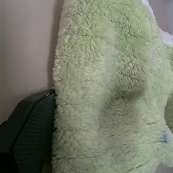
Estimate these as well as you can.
<question>What is the depth value of point (x=82, y=23)?</question>
<answer>roughly 9.8 cm</answer>
<question>Nearer to camera: point (x=116, y=89), or point (x=38, y=149)?</question>
<answer>point (x=38, y=149)</answer>
<question>Estimate the distance from the camera to point (x=24, y=73).</question>
<answer>roughly 9.3 cm</answer>
<question>Can you estimate how far point (x=38, y=149) is from point (x=158, y=127)?</question>
<answer>roughly 7.8 cm</answer>
<question>depth of point (x=158, y=127)</question>
<answer>roughly 12.0 cm</answer>
<question>Does point (x=126, y=162) fall at a range of less than 20 cm from the camera? Write 1 for yes and 0 for no.</question>
<answer>1</answer>
